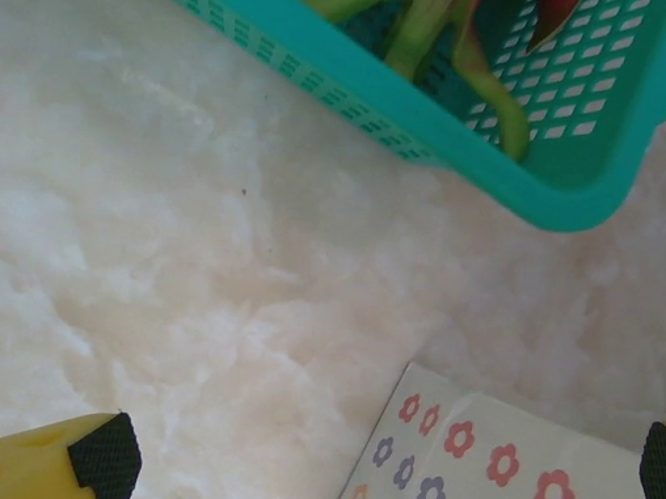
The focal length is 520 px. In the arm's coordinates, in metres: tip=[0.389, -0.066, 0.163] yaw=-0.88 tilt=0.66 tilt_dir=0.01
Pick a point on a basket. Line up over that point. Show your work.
Basket: at (597, 91)
Where the gripper would land: (240, 345)
Error right in the image ≈ 0.118 m
Error up in the image ≈ 0.104 m
Image right, in the arm's axes = (cos(yaw), sin(yaw)) = (cos(-0.88), sin(-0.88)) = (0.637, -0.771)
Image up, in the arm's axes = (-sin(yaw), cos(yaw)) = (0.771, 0.637)
Move = error right × image right + error up × image up = 0.118 × (0.637, -0.771) + 0.104 × (0.771, 0.637) = (0.155, -0.025) m
New position = tip + move = (0.389, -0.066) + (0.155, -0.025) = (0.544, -0.091) m
Length of the move = √(0.155² + (-0.025)²) = 0.157 m
Already lined up (within 0.02 m)? 0.157 ≥ 0.02, so no
